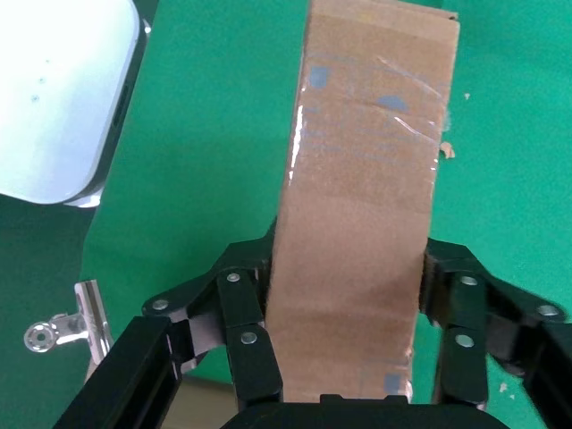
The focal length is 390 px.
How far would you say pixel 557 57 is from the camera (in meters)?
0.37

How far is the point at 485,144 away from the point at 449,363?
0.35 meters

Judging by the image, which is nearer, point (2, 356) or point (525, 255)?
point (525, 255)

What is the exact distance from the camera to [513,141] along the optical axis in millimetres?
371

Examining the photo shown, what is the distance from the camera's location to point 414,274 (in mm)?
127

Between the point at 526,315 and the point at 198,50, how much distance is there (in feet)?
1.21

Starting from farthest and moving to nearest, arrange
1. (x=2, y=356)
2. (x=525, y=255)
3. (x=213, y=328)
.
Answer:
(x=2, y=356) → (x=525, y=255) → (x=213, y=328)

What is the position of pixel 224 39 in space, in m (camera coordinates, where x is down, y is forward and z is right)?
(-0.167, 0.381, -0.058)

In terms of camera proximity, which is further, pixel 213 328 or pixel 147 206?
pixel 147 206

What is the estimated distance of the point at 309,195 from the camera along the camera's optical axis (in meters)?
0.13

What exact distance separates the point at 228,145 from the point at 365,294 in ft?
0.91

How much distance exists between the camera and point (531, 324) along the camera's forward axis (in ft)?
0.32

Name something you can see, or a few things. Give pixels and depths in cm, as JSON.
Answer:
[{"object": "taped box", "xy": [365, 161], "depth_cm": 12.6}]

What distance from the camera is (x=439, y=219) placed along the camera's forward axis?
1.225 feet

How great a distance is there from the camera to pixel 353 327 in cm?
12.7

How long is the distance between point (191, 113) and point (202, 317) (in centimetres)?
30.4

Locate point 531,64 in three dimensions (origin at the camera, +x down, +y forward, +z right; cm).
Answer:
(-15.2, 37.4, 24.9)

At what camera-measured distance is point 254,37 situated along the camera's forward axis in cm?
37.9
